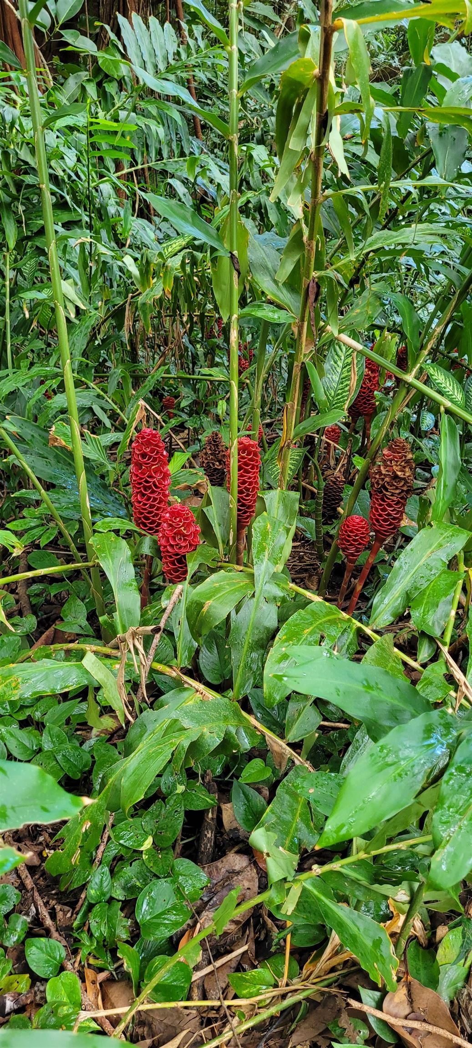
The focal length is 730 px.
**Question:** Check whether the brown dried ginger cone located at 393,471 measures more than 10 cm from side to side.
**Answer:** no

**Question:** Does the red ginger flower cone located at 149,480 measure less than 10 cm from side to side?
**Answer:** yes

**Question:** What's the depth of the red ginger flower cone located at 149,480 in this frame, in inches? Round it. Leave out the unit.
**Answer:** 36

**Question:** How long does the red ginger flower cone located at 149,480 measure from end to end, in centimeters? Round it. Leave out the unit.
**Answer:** 13

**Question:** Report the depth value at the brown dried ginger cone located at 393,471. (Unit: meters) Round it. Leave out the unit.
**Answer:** 0.97

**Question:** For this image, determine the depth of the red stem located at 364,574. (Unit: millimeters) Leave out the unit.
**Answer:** 1056

